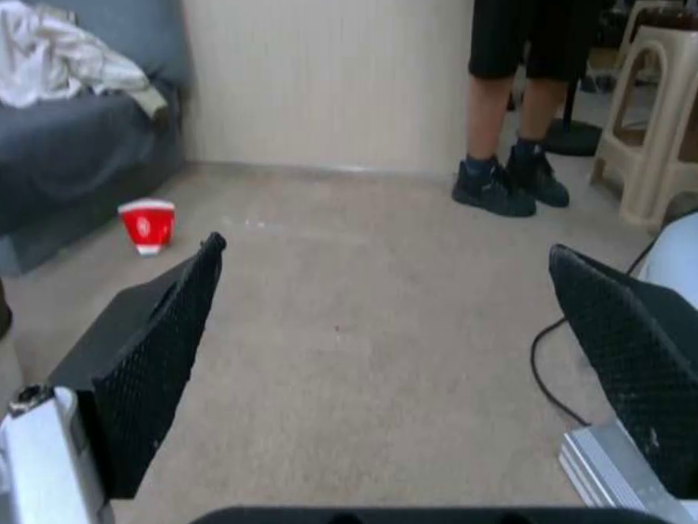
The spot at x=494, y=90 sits 1.06 m from the camera.
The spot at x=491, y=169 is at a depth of 1.21 m.
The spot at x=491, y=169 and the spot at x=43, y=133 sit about 1.26 m from each other.
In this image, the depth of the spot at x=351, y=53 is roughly 1.39 m.
